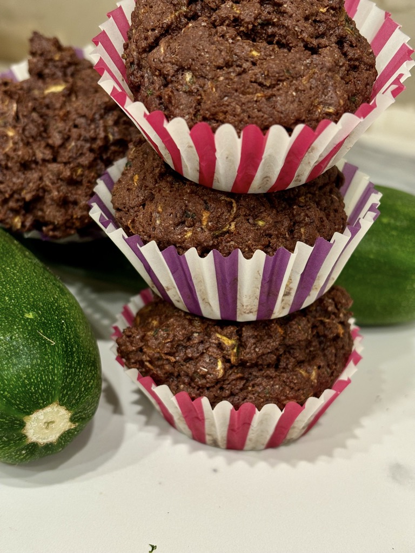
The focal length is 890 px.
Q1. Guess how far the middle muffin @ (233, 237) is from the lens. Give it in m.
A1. The middle muffin @ (233, 237) sits about 0.215 m away.

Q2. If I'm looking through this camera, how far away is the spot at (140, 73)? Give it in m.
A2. The camera is 0.210 m from the spot at (140, 73).

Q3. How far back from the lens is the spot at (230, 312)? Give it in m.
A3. About 0.230 m from the camera.

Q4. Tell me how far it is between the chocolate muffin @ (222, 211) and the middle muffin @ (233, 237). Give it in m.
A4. I'd say 0.007 m.

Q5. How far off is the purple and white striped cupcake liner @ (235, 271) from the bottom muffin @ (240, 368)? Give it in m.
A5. Best guess: 0.030 m.

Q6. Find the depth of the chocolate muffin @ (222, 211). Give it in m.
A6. That's 0.215 m.

